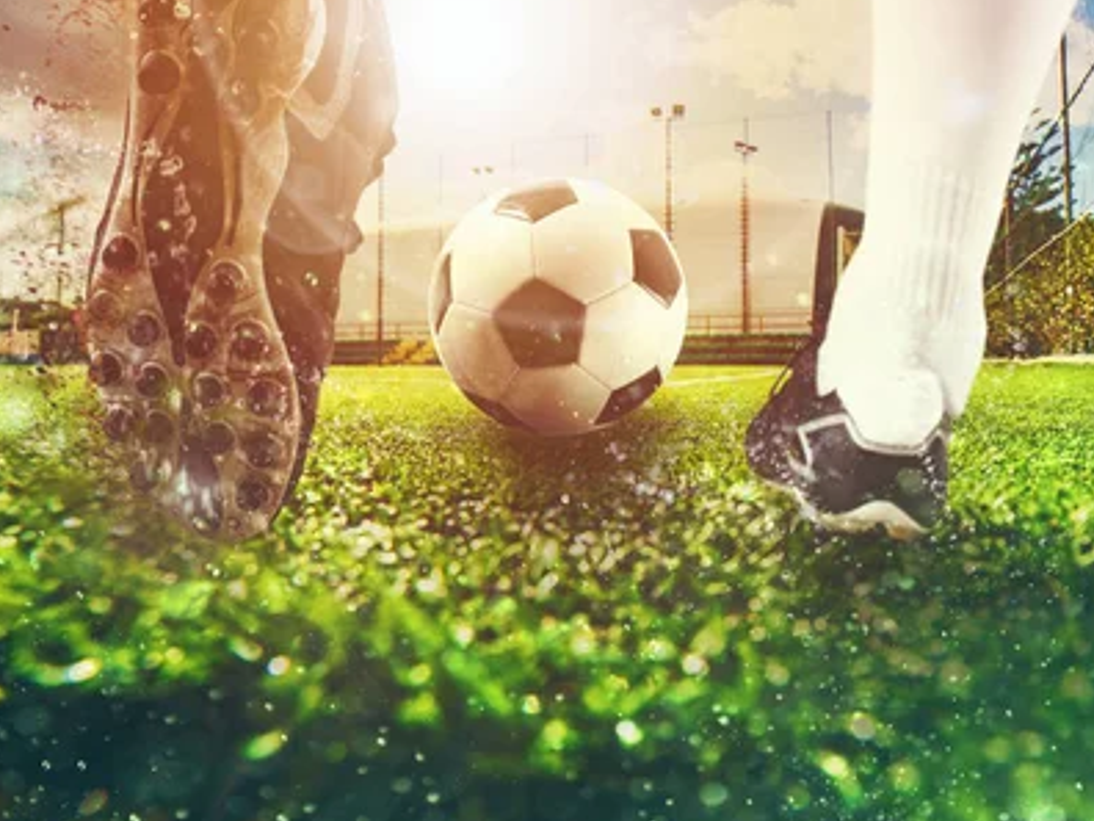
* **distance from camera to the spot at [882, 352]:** 59.0 cm
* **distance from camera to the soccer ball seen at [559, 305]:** 88.8 cm
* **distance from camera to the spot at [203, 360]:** 60.9 cm
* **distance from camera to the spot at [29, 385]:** 95.6 cm
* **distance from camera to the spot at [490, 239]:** 91.9 cm
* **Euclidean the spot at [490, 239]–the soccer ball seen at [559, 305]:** 8.4 cm
